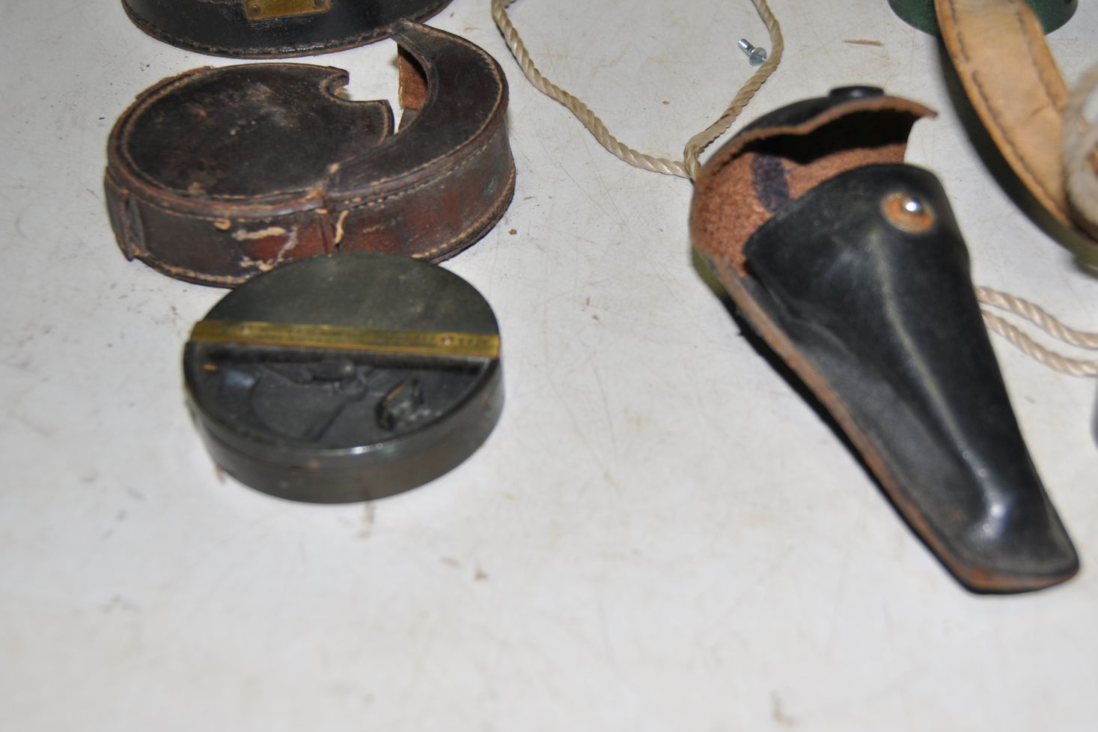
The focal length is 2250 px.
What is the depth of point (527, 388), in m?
0.54
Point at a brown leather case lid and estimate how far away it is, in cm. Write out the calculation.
Position in the image: (311, 164)
Edge pixels: (108, 192), (506, 135)
Size in pixels = √((506 − 108)² + (192 − 135)²) = 402 px
Actual size ≈ 10.0 cm
Depth = focal length × actual size ÷ size in pixels = 2250 × 10.0 ÷ 402 = 56.0 cm
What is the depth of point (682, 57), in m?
0.64
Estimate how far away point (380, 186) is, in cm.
54.5
